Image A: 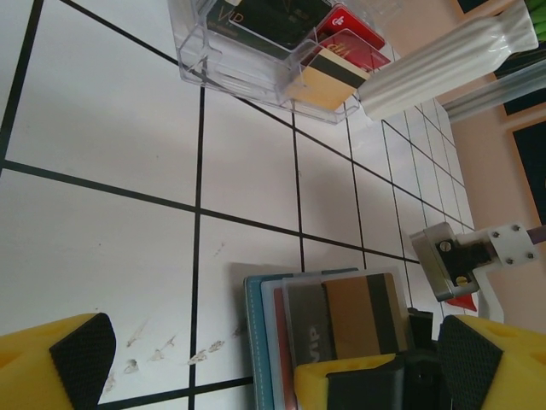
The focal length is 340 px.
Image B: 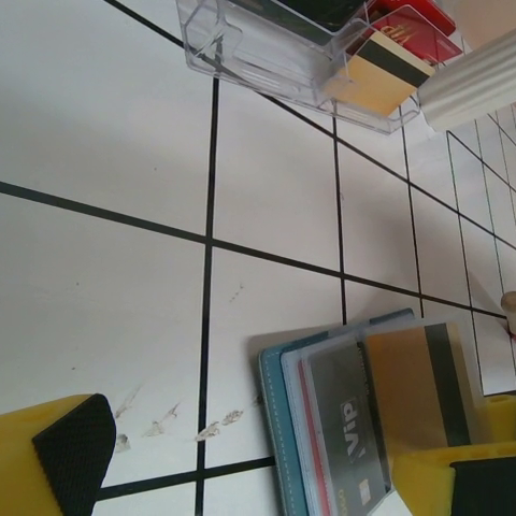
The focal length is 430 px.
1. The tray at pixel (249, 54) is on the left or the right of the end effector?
Left
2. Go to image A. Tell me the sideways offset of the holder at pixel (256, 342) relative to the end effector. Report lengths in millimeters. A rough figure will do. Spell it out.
Left by ten millimetres
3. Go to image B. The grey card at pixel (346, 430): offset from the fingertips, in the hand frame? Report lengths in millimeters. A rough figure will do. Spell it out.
Right by sixteen millimetres; down by one hundred six millimetres; forward by ninety-one millimetres
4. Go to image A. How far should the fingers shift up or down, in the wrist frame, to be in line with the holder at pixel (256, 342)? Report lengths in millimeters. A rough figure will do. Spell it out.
Down by eighty-two millimetres
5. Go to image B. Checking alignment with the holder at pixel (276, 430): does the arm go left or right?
Left
